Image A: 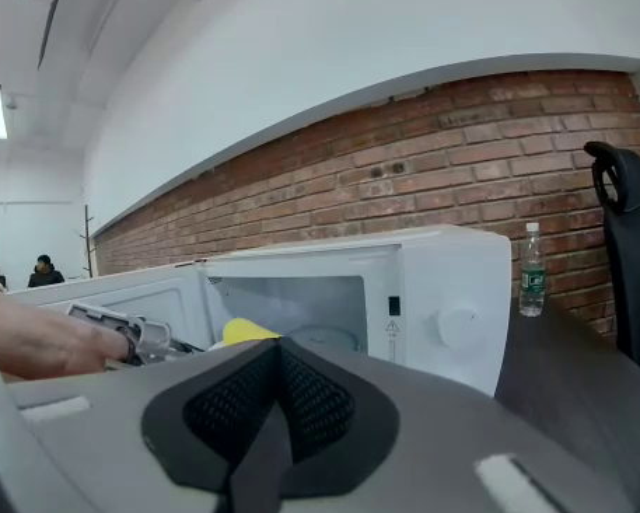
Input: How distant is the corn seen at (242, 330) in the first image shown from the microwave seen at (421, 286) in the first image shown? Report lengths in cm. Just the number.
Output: 24.1
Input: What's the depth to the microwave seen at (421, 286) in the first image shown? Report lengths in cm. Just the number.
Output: 19.5
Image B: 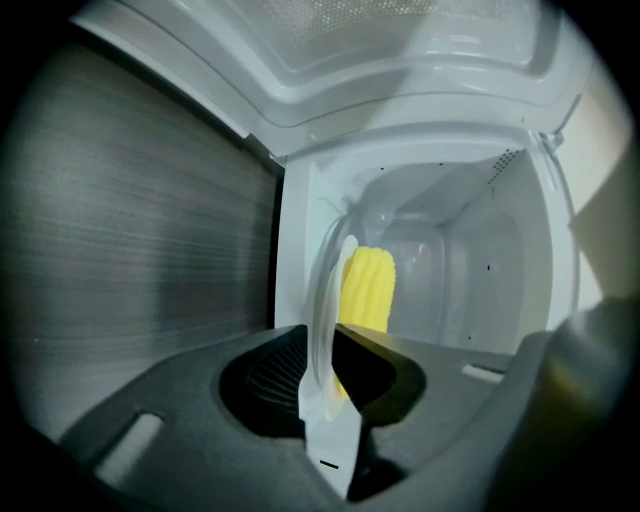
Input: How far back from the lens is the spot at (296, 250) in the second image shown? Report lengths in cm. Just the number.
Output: 11.6
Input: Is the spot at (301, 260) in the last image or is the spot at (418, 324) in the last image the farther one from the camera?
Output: spot at (418, 324) in the last image
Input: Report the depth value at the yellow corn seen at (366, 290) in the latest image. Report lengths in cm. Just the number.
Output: 12.4
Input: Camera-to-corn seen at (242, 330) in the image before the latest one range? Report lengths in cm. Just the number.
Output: 29.1
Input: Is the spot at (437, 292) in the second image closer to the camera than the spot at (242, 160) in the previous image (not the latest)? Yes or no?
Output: yes
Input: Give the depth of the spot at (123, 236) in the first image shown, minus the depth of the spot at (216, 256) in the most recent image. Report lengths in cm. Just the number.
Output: 153.8
